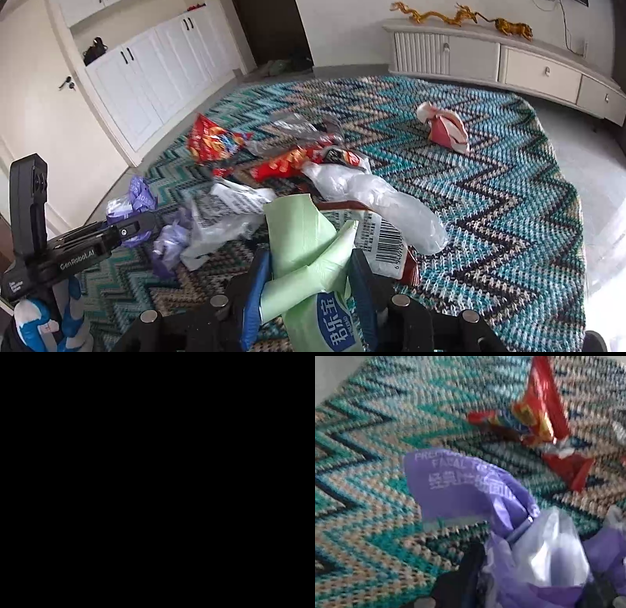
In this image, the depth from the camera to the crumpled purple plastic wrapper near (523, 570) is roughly 3.1 inches.
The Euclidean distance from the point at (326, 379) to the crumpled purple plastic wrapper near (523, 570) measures 53.6 inches.
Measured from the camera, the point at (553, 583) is 3.1 inches away.
